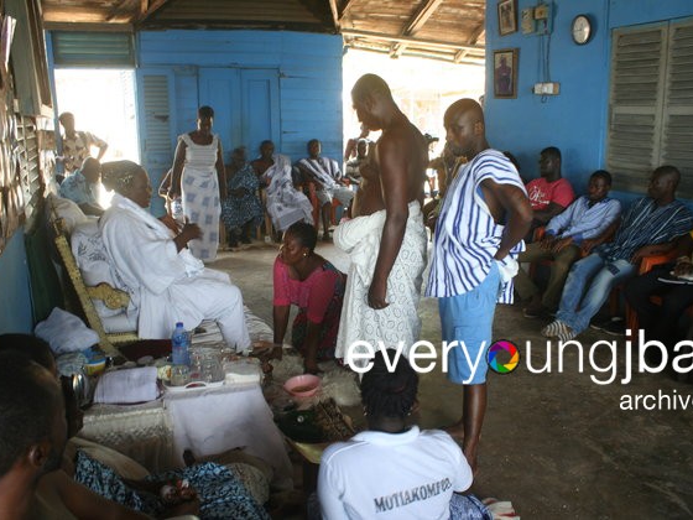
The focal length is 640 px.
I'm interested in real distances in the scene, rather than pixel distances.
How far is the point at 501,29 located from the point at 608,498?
5075mm

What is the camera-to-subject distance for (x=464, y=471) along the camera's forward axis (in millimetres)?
1895

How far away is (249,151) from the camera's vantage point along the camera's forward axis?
9198mm

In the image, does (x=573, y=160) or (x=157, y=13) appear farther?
(x=157, y=13)

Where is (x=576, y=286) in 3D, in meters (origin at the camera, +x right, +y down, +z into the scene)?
(1.71, 0.20, 4.81)

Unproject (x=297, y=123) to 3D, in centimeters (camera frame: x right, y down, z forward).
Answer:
(-71, -198, 933)

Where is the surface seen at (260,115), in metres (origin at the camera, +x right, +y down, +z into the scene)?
(-1.23, -2.05, 9.15)

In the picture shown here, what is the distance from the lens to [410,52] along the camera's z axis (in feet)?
35.5

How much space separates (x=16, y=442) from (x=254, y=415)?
1809mm

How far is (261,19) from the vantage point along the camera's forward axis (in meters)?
8.92

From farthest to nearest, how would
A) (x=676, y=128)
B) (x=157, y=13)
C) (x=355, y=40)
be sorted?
(x=355, y=40)
(x=157, y=13)
(x=676, y=128)

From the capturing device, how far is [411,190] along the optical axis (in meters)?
3.05

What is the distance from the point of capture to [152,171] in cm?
894

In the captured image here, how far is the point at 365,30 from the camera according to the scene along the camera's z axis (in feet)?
32.7

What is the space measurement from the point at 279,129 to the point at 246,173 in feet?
4.24

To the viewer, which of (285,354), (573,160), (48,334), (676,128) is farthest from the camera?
(573,160)

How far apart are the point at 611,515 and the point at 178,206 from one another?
635cm

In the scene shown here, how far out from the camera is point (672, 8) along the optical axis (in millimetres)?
4697

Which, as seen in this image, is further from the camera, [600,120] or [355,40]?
[355,40]

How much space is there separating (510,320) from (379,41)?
671 centimetres

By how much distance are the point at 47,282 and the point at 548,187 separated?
13.2 ft

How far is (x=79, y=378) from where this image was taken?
273 centimetres

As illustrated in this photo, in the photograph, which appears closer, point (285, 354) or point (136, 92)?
point (285, 354)
